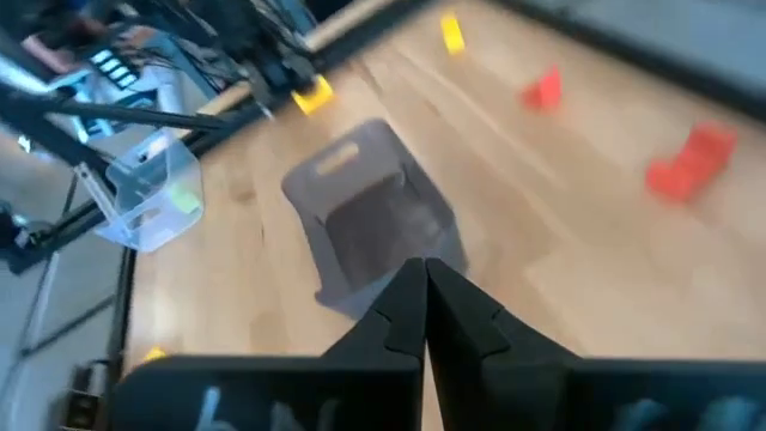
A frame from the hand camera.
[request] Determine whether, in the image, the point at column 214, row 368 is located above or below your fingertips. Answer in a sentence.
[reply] In the image, the point at column 214, row 368 is below the fingertips.
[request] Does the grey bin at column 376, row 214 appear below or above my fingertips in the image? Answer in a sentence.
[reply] The grey bin at column 376, row 214 appears above the fingertips in the image.
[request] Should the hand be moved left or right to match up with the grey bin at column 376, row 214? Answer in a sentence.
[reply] To bring the tool in line with the grey bin, nudge it left.
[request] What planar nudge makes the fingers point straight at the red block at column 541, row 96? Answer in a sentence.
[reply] To aim the arm at the red block at column 541, row 96, jog it 17.1cm to the right and 2.7cm up.
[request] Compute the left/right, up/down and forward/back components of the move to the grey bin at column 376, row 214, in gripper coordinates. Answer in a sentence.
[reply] In gripper coordinates, the offset from the fingertips to the grey bin at column 376, row 214 is 2.0cm to the left, 10.6cm down and 33.5cm forward.
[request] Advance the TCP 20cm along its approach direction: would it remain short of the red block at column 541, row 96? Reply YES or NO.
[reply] YES
